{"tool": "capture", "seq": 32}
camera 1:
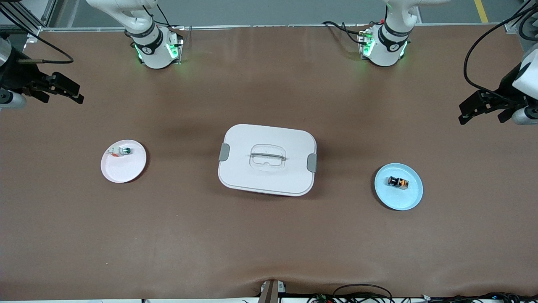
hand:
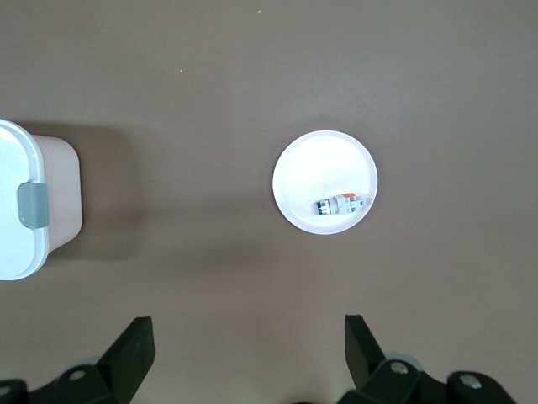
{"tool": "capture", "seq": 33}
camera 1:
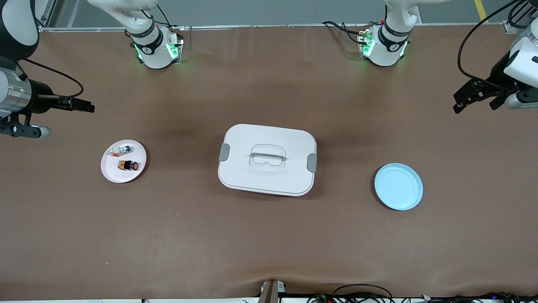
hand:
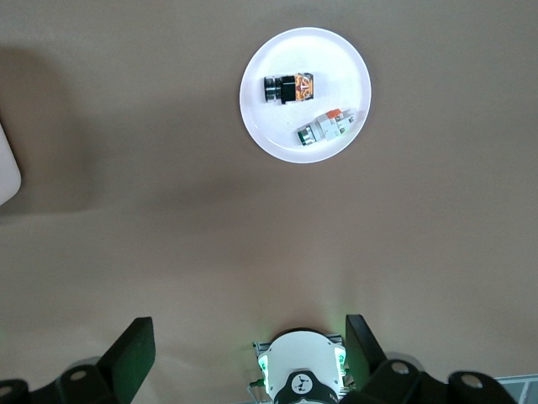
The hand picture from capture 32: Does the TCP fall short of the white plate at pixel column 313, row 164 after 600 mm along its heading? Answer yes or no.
no
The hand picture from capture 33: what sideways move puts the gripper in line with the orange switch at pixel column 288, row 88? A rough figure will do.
Around 36 mm right.
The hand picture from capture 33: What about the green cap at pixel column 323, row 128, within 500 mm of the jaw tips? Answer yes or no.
yes
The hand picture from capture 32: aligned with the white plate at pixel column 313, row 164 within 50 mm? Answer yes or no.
no
